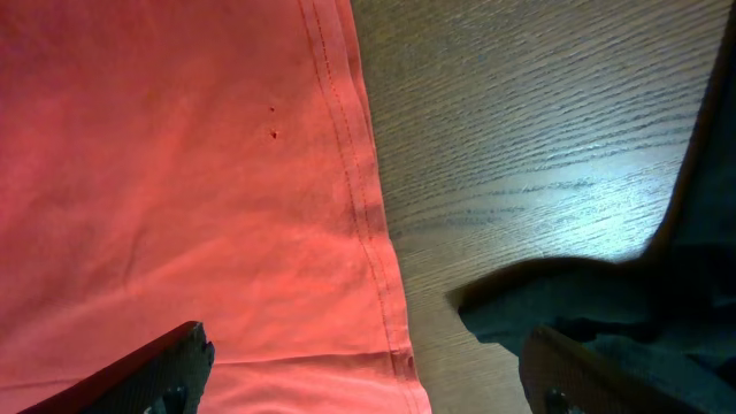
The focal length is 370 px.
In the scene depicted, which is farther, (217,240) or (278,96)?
(217,240)

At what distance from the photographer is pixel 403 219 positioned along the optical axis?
19.5 centimetres

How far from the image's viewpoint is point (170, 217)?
0.201 metres

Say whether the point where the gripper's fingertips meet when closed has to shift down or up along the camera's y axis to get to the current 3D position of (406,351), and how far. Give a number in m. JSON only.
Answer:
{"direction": "down", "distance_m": 0.058}

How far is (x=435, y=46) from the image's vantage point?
0.520 ft

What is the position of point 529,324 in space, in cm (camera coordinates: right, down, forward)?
(9.2, 6.6, 20.7)

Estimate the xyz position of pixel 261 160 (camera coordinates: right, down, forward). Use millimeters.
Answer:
(-51, -22, 184)

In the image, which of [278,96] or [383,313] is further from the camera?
[383,313]

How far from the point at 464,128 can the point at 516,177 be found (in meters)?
0.037

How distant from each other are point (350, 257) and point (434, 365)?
9.8 centimetres

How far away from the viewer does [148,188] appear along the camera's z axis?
0.193 metres

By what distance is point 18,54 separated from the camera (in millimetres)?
167

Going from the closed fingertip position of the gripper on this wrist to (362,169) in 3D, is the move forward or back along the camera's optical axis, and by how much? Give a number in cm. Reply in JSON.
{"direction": "forward", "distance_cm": 8.9}

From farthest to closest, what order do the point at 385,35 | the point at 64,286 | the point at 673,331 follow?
the point at 64,286, the point at 673,331, the point at 385,35

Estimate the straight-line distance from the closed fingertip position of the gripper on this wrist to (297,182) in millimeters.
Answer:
110

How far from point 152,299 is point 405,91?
19.3cm

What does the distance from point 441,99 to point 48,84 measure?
0.182 meters

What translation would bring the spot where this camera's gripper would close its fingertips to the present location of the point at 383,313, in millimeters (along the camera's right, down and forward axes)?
(11, 30, 129)

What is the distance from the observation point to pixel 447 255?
0.204m

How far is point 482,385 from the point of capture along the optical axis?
0.247 metres

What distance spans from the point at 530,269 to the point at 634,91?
100mm

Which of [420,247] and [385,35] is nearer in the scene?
[385,35]

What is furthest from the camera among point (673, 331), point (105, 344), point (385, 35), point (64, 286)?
point (105, 344)

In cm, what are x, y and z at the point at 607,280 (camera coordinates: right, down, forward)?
(12.8, 3.9, 19.5)

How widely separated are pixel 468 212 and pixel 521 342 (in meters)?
0.090

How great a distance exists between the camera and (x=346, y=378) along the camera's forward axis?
24.9 centimetres

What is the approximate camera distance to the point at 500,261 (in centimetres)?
20.4
